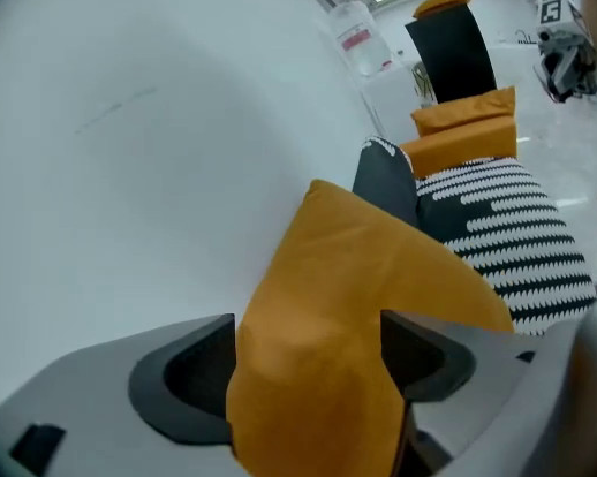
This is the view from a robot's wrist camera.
Of the two, pixel column 435, row 123 and pixel column 401, row 99, the one nearest the camera is pixel column 435, row 123.
From the lens, pixel column 471, row 192 is about 430 mm away.
Pixel column 410, row 137 lies at roughly 838 mm from the camera.
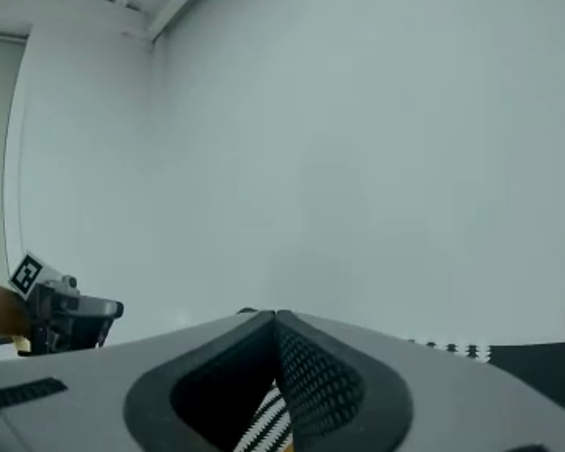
Of the two, pixel column 191, row 72 and pixel column 329, row 271, the one nearest the camera is pixel column 329, row 271.
From the lens, pixel column 226, row 21 is about 1024 mm away.
Pixel column 412, row 139 lies at roughly 634 mm from the camera.
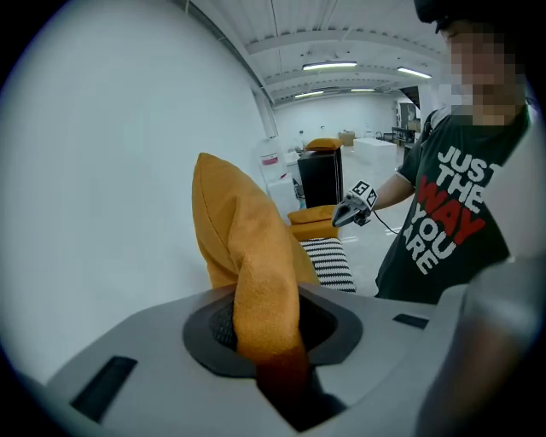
Of the two, pixel column 289, row 127 and pixel column 264, row 110, the one nearest the camera is pixel column 264, row 110.
From the lens, pixel column 194, row 124 is about 457 mm away.
Pixel column 171, row 232 lies at roughly 323 mm from the camera.
